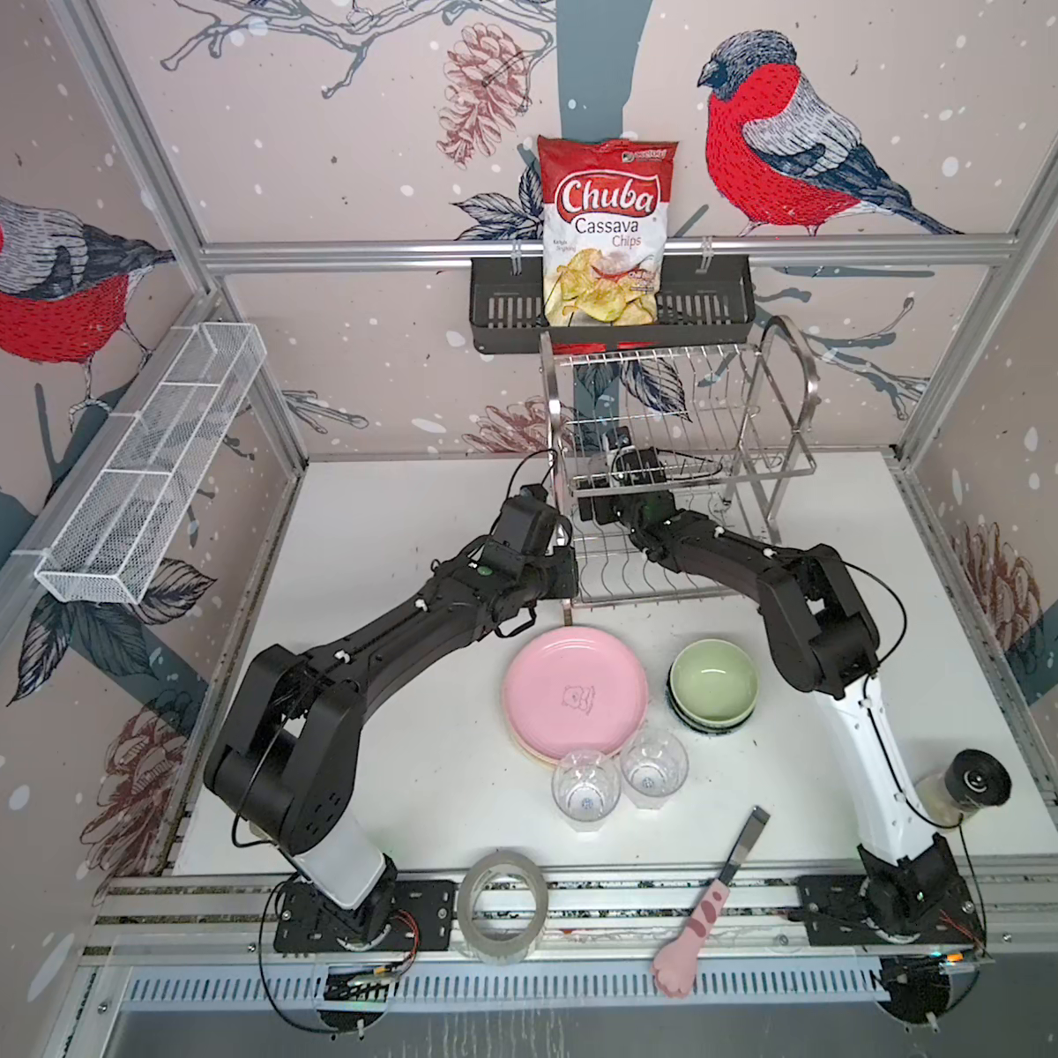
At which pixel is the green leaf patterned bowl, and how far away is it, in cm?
(709, 708), 87.6 cm
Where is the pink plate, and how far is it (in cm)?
(571, 689), 90.8 cm
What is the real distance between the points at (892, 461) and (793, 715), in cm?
61.2
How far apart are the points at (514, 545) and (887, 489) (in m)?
0.836
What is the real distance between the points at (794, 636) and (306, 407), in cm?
96.1
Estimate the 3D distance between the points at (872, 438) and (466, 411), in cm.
79.1
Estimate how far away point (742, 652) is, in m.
0.859
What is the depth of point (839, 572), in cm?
65.3
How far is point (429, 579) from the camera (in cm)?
62.7
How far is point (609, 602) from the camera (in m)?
0.944
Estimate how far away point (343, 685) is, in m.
0.475
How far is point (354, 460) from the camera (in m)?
1.263
